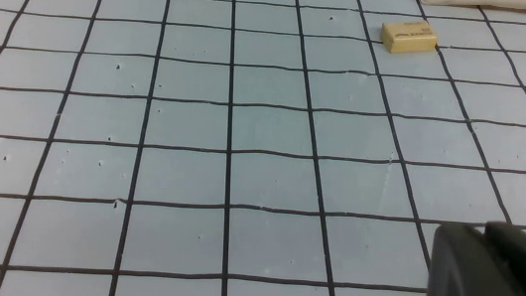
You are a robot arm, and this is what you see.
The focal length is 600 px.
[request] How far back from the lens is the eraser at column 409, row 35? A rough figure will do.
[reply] ~412 mm
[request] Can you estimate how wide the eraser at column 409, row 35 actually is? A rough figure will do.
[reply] ~22 mm
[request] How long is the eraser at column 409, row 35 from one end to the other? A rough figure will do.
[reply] ~37 mm
